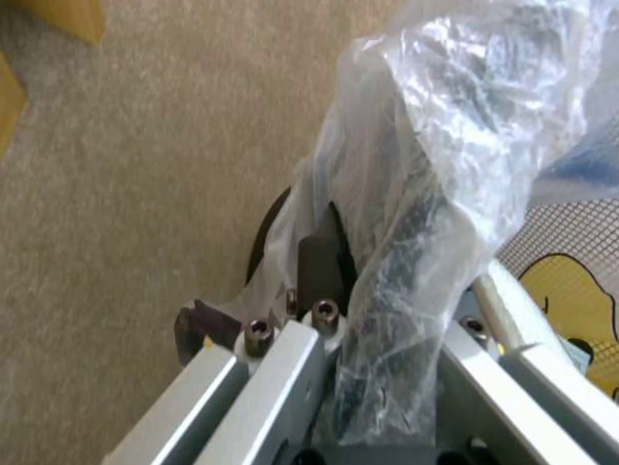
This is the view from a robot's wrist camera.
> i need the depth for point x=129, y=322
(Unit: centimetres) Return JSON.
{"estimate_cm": 34.3}
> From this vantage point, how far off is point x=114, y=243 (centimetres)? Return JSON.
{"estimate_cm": 35.2}
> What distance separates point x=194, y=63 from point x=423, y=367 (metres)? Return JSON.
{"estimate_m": 0.441}
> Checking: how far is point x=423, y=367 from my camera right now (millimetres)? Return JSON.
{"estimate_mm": 88}
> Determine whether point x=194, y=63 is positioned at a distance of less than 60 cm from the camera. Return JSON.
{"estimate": true}
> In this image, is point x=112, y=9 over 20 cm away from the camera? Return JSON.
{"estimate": true}
